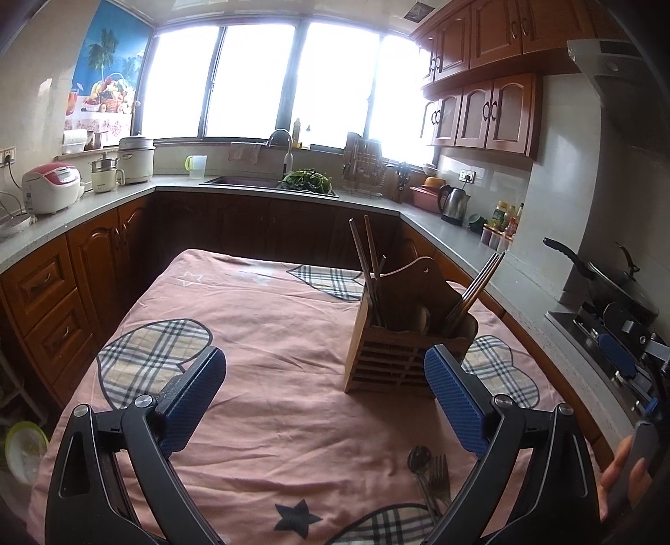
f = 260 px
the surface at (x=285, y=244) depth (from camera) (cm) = 144
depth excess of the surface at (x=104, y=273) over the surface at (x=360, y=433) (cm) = 61
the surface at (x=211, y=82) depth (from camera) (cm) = 153
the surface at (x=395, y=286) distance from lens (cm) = 32
